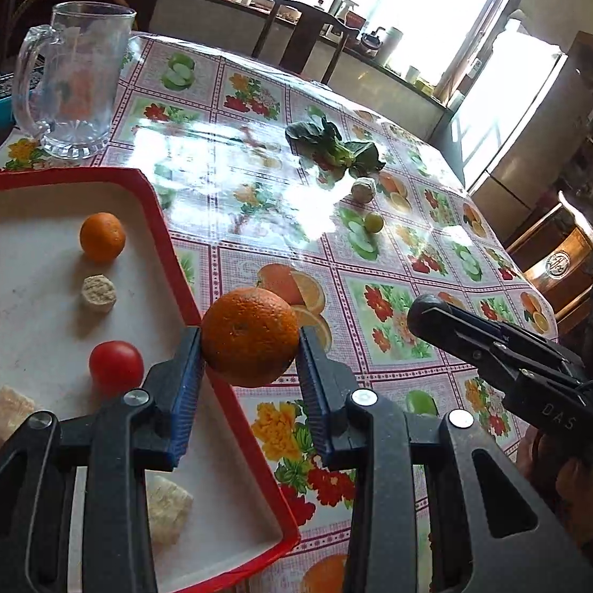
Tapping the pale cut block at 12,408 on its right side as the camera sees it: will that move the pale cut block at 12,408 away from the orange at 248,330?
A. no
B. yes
B.
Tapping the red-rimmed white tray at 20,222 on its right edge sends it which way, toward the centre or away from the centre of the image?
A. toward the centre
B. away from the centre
B.
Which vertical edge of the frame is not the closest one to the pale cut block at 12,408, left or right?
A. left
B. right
B.
